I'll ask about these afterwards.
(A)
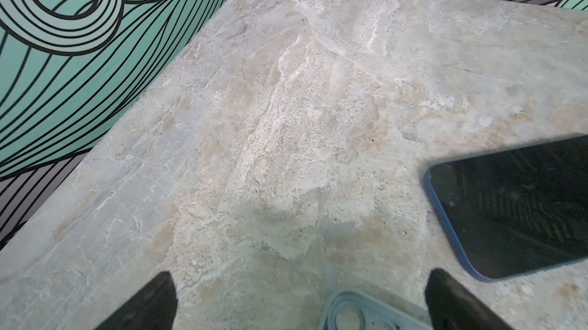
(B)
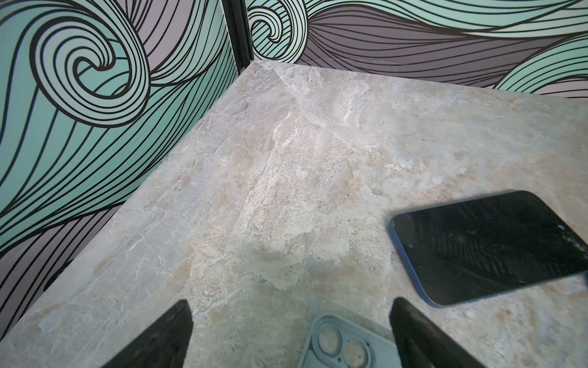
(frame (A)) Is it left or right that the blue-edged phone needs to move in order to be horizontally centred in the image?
left

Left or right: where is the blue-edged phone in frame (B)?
right

